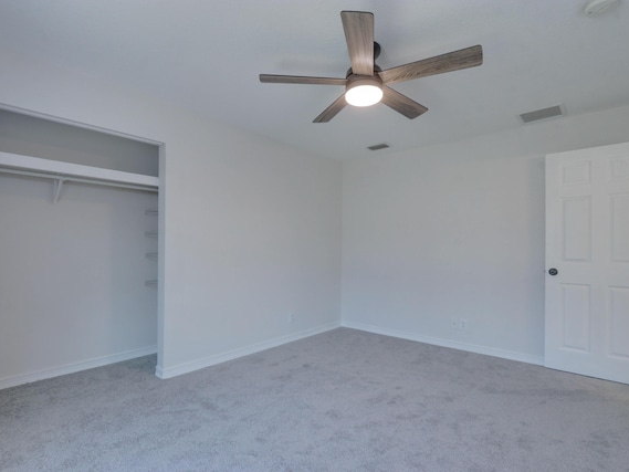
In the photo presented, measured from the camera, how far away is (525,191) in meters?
3.80

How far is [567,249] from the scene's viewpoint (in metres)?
3.44

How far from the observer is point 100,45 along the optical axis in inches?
89.1

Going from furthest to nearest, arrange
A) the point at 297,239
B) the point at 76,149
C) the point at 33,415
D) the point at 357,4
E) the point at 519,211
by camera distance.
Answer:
the point at 297,239 > the point at 519,211 > the point at 76,149 > the point at 33,415 > the point at 357,4

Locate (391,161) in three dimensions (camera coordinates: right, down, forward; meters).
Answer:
(1.01, -0.98, 4.77)

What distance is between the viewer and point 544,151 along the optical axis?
369cm

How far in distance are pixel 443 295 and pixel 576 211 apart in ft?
5.15

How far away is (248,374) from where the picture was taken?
3.23 m

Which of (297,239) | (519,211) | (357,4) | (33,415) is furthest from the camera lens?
(297,239)

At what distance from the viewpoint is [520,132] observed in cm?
380

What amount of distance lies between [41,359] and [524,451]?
12.0 feet

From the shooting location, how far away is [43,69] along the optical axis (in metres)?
2.43

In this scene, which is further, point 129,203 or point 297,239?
point 297,239

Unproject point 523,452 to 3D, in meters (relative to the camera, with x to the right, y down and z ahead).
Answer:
(1.19, 1.24, 2.10)

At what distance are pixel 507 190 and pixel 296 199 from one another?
2.37 meters

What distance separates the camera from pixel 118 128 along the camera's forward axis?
9.35ft

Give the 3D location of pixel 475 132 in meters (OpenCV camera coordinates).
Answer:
(1.73, -1.12, 3.93)

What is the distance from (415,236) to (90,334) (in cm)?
373

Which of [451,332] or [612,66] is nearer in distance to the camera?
[612,66]

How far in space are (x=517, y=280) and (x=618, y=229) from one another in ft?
3.11

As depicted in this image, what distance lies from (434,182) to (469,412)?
2663 millimetres

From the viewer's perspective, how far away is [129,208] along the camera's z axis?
355 cm

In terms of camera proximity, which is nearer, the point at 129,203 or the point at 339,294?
the point at 129,203
